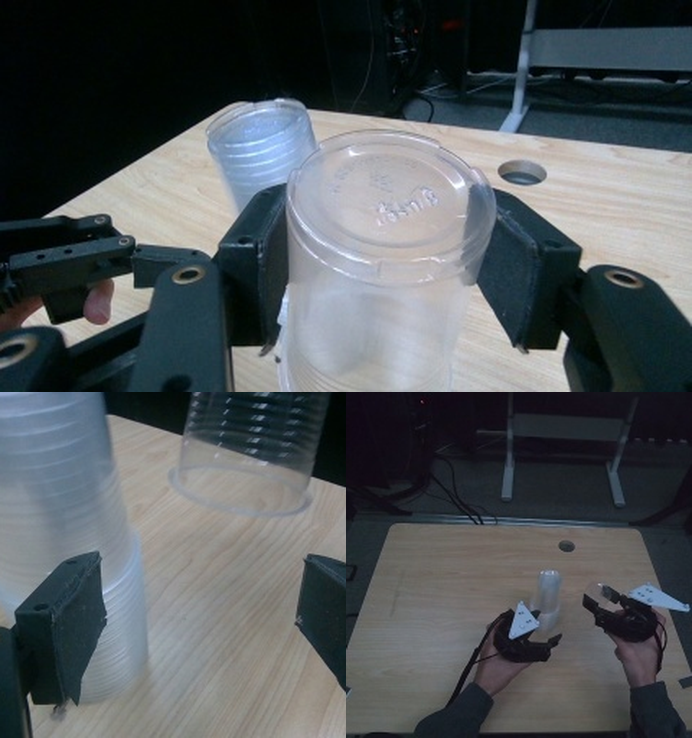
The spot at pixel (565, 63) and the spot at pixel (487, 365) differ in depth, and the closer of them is the spot at pixel (487, 365).
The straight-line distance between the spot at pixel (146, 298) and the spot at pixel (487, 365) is 0.302 meters.
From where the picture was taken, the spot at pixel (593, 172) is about 0.379 meters away.
